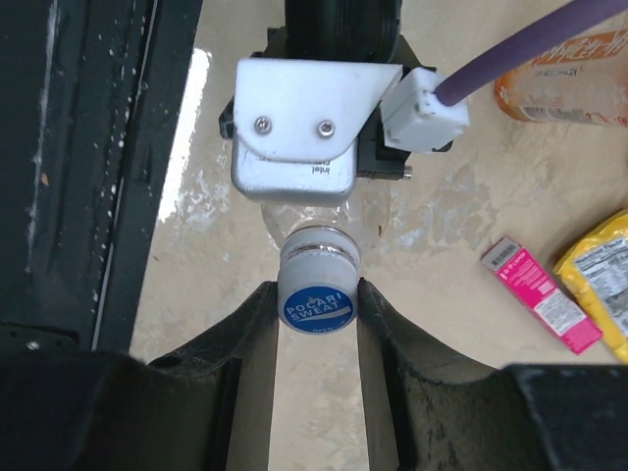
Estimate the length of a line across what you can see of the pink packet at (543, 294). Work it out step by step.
Real span ≈ 3.5 cm
Edge pixels: (530, 308), (555, 283)
Apparent span = sqrt((555 - 530)^2 + (308 - 283)^2) = 35 px
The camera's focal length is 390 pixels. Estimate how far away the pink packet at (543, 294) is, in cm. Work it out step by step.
Distance from the camera = focal length * real span / apparent span = 390 * 3.5 / 35 = 39.0 cm
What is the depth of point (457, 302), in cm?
42.2
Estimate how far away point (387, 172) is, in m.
0.13
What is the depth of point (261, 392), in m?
0.10
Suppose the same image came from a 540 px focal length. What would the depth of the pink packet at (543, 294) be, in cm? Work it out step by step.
Distance from the camera = focal length * real span / apparent span = 540 * 3.5 / 35 = 54.0 cm
